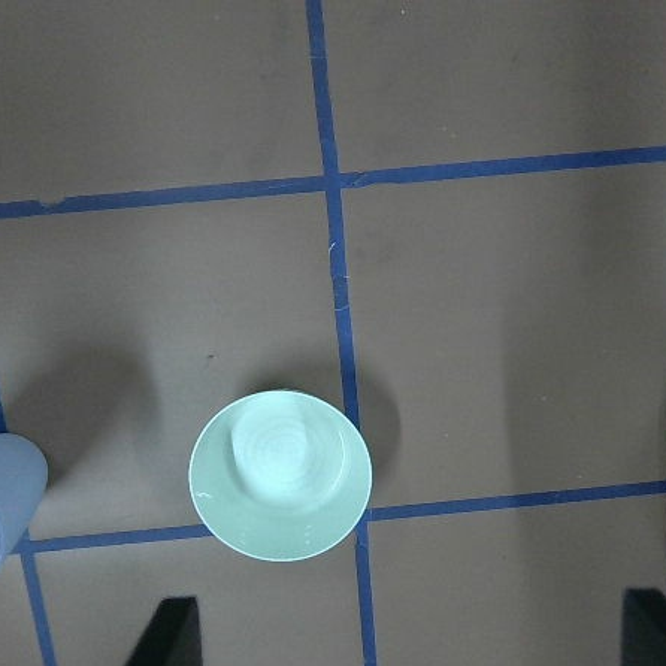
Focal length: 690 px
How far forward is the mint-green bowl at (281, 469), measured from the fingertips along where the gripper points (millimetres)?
Approx. 328 mm.
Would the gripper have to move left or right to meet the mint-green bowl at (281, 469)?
Left.
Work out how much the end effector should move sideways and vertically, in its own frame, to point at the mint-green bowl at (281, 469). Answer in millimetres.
Left by 67 mm / down by 54 mm.
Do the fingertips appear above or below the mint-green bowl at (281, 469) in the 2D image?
Below.
